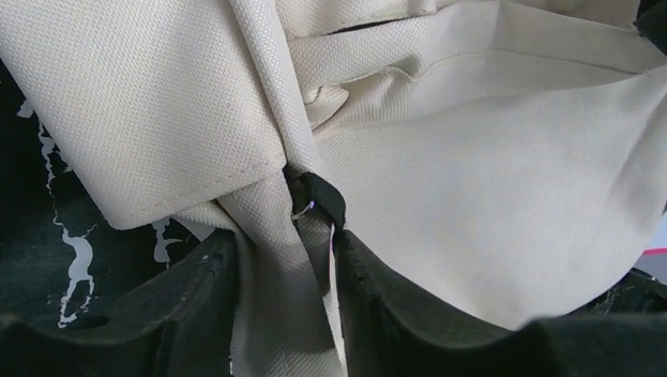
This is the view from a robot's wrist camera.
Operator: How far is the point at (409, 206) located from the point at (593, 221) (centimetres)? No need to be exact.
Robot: Best guess: 13 cm.
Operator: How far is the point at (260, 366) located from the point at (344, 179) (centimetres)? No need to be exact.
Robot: Best guess: 7 cm.
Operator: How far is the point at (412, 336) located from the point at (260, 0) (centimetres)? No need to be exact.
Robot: Best guess: 9 cm.
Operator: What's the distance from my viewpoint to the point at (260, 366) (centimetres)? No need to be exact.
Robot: The depth is 14 cm.
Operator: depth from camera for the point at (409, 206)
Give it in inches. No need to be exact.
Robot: Looks like 8 in.
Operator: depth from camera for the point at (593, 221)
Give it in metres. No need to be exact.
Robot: 0.26 m.
